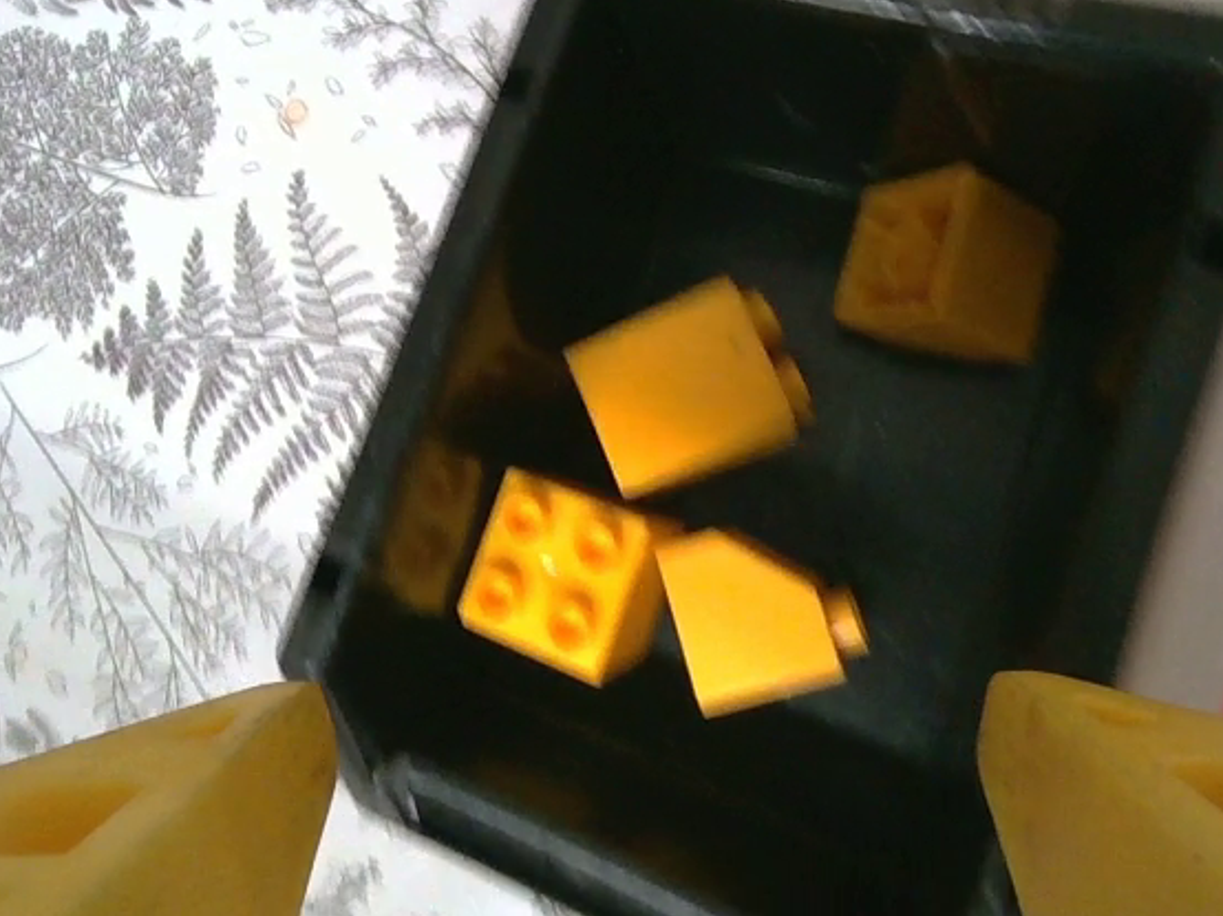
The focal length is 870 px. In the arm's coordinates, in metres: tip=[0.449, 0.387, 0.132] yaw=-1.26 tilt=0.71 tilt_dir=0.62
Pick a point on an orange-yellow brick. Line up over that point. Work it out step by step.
Orange-yellow brick: at (564, 579)
Spot straight below the gripper: (757, 661)
Gap right in the image ≈ -0.036 m
Gap up in the image ≈ 0.016 m
Image right, in the arm's axes = (cos(yaw), sin(yaw)) = (cos(-1.26), sin(-1.26)) = (0.306, -0.952)
Image up, in the arm's axes = (-sin(yaw), cos(yaw)) = (0.952, 0.306)
Move = gap right × image right + gap up × image up = -0.036 × (0.306, -0.952) + 0.016 × (0.952, 0.306) = (0.004, 0.039) m
Target = tip + move = (0.449, 0.387) + (0.004, 0.039) = (0.453, 0.426) m
Distance to move = √(0.004² + 0.039²) = 0.039 m
Lined up before moving (within 0.02 m)? 0.039 ≥ 0.02, so no
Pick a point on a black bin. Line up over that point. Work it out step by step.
Black bin: at (707, 93)
Spot straight below the gripper: (757, 661)
Gap right in the image ≈ -0.003 m
Gap up in the image ≈ 0.113 m
Image right, in the arm's axes = (cos(yaw), sin(yaw)) = (cos(-1.26), sin(-1.26)) = (0.306, -0.952)
Image up, in the arm's axes = (-sin(yaw), cos(yaw)) = (0.952, 0.306)
Move = gap right × image right + gap up × image up = -0.003 × (0.306, -0.952) + 0.113 × (0.952, 0.306) = (0.107, 0.037) m
Target = tip + move = (0.449, 0.387) + (0.107, 0.037) = (0.556, 0.424) m
Distance to move = √(0.107² + 0.037²) = 0.113 m
Lined up before moving (within 0.02 m)? 0.113 ≥ 0.02, so no
